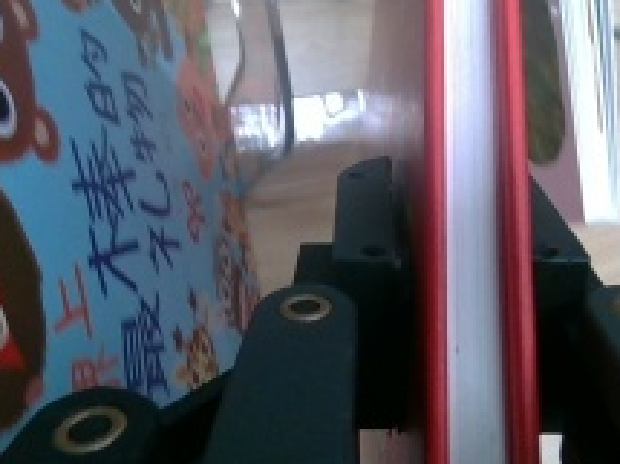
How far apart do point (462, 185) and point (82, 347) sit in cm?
9.7

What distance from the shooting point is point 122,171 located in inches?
6.96

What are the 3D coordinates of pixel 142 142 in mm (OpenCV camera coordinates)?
(-50, -27, 195)

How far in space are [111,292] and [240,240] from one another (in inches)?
5.66

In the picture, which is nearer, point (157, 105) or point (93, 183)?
point (93, 183)

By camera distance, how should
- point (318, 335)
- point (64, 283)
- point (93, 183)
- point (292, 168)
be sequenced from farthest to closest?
point (292, 168), point (93, 183), point (64, 283), point (318, 335)

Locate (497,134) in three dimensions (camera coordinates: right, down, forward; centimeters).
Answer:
(2.4, -1.2, 7.7)

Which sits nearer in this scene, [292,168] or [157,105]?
[157,105]

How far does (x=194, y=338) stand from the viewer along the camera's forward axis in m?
0.21

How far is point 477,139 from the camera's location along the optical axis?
0.251ft

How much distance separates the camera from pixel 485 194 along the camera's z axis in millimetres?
75

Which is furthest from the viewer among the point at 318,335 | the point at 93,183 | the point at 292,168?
the point at 292,168

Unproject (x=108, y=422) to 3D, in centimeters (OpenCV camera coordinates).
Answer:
(-2.0, 1.9, 6.5)

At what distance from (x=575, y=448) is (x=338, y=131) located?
0.27 m

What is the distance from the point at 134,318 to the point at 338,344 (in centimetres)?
10.8

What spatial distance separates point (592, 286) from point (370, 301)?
29 millimetres

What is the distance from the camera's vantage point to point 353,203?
3.91 inches

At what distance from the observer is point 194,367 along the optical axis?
0.20 m

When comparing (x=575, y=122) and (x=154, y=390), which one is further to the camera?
(x=575, y=122)

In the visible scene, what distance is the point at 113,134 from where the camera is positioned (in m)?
0.17

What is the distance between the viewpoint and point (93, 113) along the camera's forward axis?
0.17 metres

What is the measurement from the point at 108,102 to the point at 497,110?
127 millimetres

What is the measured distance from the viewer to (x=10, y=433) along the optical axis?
4.36 inches
